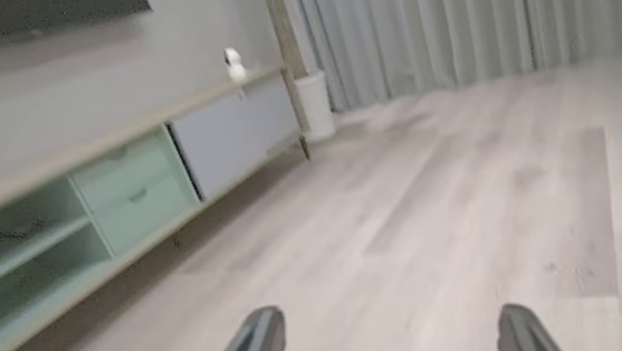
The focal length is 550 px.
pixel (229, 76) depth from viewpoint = 3.061 meters
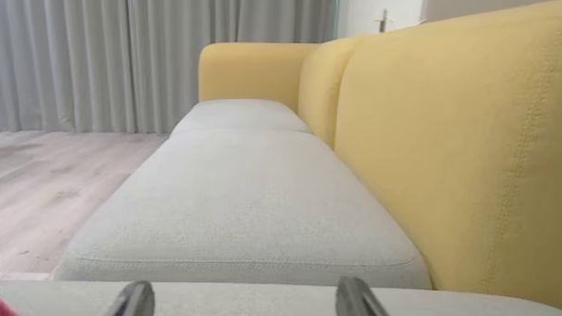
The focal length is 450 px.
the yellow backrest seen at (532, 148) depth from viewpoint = 0.560 meters
